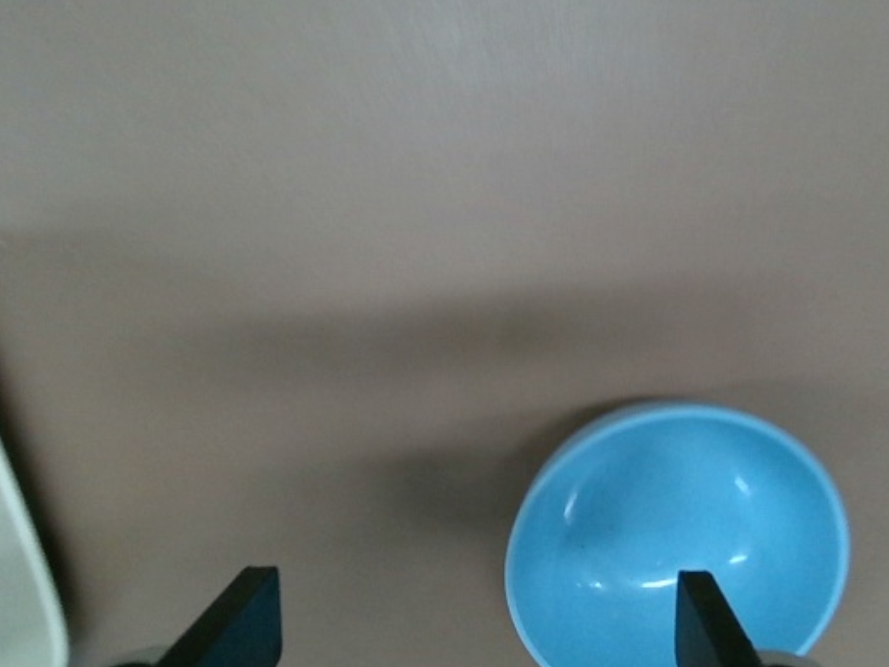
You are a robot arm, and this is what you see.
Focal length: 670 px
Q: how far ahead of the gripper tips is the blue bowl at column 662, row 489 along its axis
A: 0.130 meters
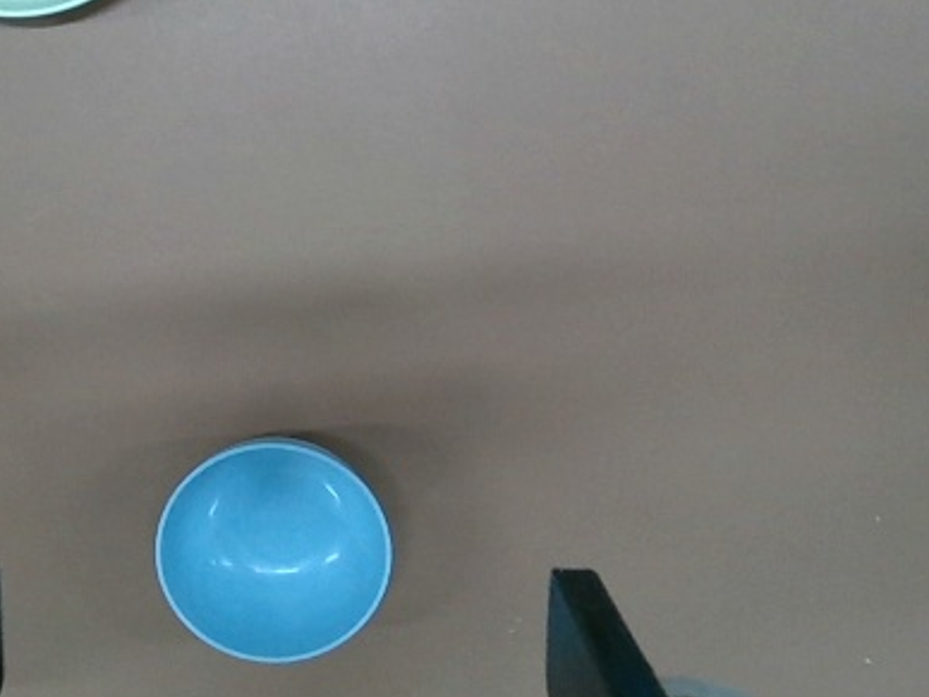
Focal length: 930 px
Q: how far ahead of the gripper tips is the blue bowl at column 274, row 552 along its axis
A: 0.395 meters
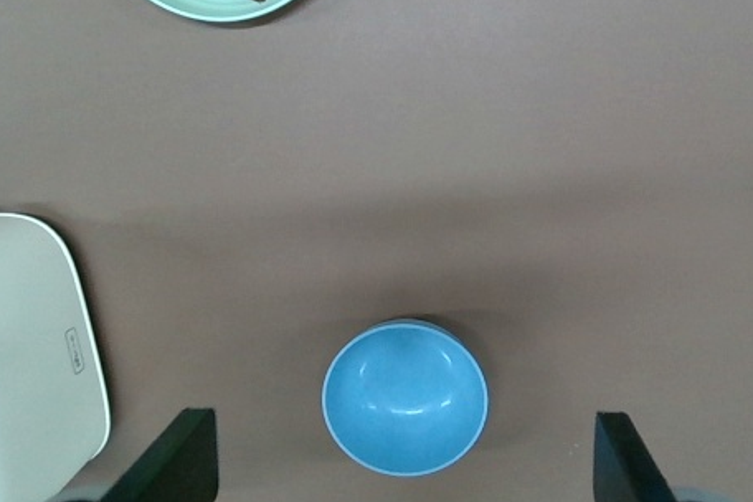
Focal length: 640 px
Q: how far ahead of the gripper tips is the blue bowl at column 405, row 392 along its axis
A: 0.384 meters
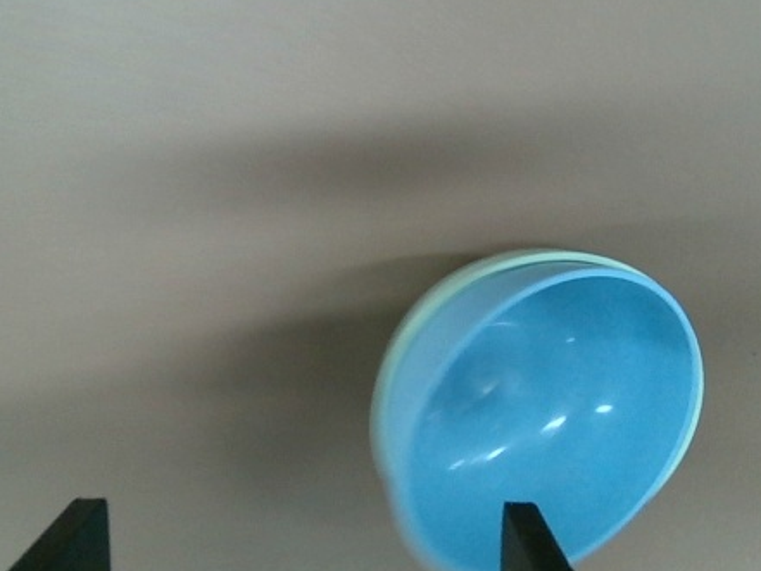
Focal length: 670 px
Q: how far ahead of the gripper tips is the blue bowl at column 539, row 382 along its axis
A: 0.149 meters
